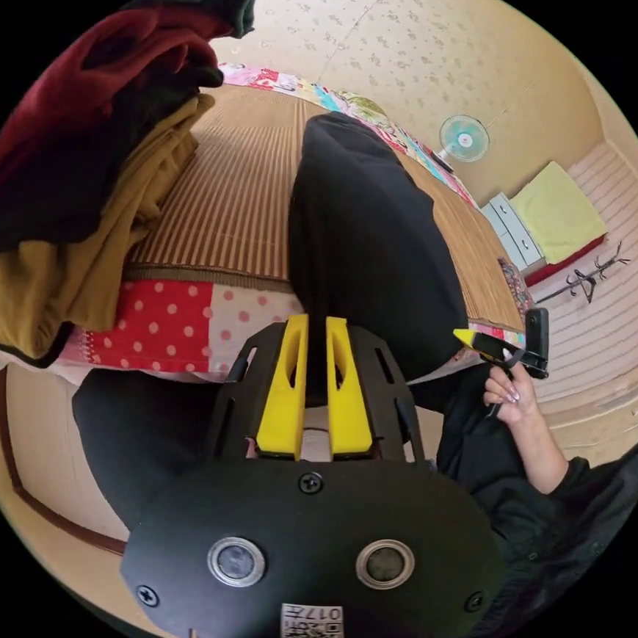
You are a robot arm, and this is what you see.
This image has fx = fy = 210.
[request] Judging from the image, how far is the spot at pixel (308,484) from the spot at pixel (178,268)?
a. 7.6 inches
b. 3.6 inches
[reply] a
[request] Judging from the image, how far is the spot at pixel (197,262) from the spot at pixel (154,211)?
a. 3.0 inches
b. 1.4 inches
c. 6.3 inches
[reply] a
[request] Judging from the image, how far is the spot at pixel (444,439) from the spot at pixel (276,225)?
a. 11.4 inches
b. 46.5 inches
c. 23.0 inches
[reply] c
